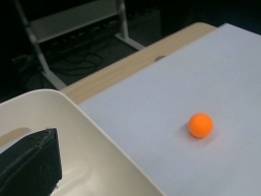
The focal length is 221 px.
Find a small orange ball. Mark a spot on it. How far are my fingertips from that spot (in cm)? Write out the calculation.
Where the fingertips would meet: pixel (166, 136), depth: about 11.4 cm
Small orange ball: pixel (199, 124), depth: about 35.4 cm
Forward = object depth - fingertip depth = 35.4 - 11.4 = 24.0 cm
Right of the fingertips: about 7.3 cm
Down from the fingertips: about -0.4 cm
Distance = sqrt(forward^2 + right^2 + down^2) = sqrt(24.0^2 + 7.3^2 + (-0.4)^2) = 25.1 cm
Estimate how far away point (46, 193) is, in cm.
7.7
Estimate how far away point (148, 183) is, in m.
0.17
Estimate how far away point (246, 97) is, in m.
0.45
